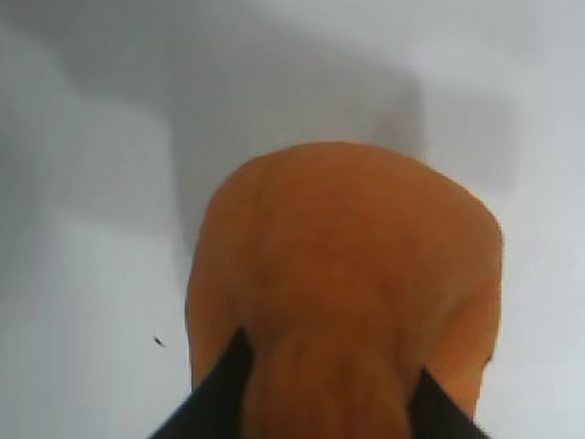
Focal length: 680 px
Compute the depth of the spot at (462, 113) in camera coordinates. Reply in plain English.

279mm.

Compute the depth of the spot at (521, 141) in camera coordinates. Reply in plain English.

275mm.

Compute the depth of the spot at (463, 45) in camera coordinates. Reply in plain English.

278mm.

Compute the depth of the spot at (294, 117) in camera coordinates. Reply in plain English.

291mm.

